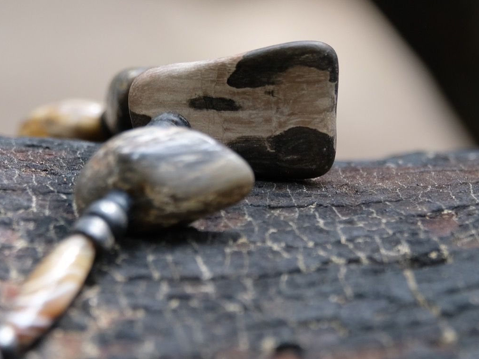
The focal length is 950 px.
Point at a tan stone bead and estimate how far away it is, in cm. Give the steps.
Position in the image: (165, 174)
Edges: (78, 174), (252, 176)
Span in the image = √((252 - 78)² + (176 - 174)²) = 174 px
Actual span ≈ 2.0 cm
Distance from the camera = focal length · actual span / span in the image = 950 · 2.0 / 174 = 10.9 cm
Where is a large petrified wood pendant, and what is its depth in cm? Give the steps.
Position in the image: (254, 105)
Edges: (131, 86), (334, 117)
Span in the image = √((334 - 131)² + (117 - 86)²) = 205 px
Actual span ≈ 2.8 cm
Distance from the camera = focal length · actual span / span in the image = 950 · 2.8 / 205 = 13.0 cm
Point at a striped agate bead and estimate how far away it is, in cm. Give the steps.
Position in the image: (51, 288)
Edges: (17, 336), (87, 237)
Span in the image = √((87 - 17)² + (336 - 237)²) = 121 px
Actual span ≈ 1.2 cm
Distance from the camera = focal length · actual span / span in the image = 950 · 1.2 / 121 = 9.4 cm
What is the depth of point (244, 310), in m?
0.098
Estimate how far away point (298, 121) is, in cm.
12.8
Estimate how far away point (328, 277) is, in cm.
10.3
